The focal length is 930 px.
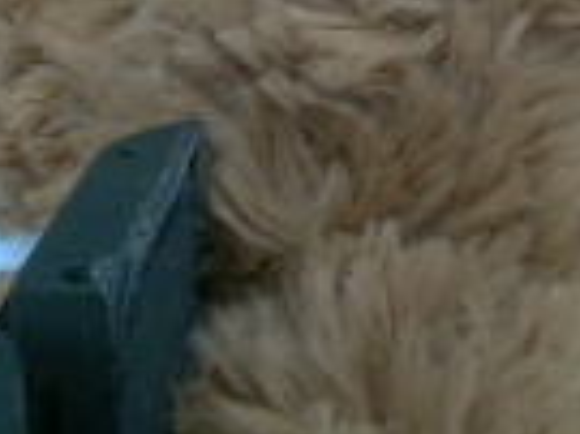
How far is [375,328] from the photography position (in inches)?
3.40

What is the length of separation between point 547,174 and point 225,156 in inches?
1.28

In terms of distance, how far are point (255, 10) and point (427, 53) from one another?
0.74 inches

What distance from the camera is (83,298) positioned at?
0.229ft

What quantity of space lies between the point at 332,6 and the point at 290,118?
1.2cm

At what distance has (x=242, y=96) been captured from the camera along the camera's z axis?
9.7 cm

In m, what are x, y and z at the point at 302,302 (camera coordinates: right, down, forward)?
(0.001, 0.008, 0.089)

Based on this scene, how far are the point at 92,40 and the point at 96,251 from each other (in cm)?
4.5

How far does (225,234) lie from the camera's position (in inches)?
3.74

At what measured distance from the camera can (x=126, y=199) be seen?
0.272 ft

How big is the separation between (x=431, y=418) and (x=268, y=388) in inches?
0.59

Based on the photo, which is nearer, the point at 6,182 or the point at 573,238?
the point at 573,238

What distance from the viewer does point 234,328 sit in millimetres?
90

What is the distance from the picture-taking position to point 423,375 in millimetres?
84

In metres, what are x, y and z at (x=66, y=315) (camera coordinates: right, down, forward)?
(-0.016, 0.007, 0.070)

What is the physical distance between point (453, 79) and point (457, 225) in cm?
1.5

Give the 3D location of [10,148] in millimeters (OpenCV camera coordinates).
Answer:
(-34, -9, 116)

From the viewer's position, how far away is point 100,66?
109 mm

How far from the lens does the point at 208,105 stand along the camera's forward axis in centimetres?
9.8
